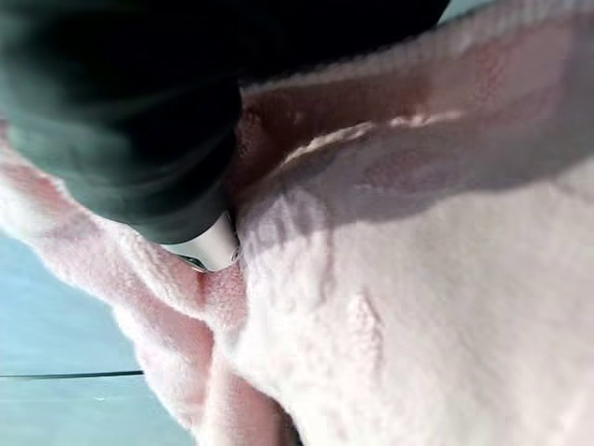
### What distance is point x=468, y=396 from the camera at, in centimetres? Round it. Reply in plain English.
That's 9 cm.

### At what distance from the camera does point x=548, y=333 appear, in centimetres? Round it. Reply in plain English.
Looks like 9 cm.

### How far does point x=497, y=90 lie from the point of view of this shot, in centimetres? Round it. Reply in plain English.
The depth is 10 cm.

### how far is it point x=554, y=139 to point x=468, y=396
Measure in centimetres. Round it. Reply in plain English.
~9 cm

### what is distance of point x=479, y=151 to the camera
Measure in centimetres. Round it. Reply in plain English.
Close to 10 cm.

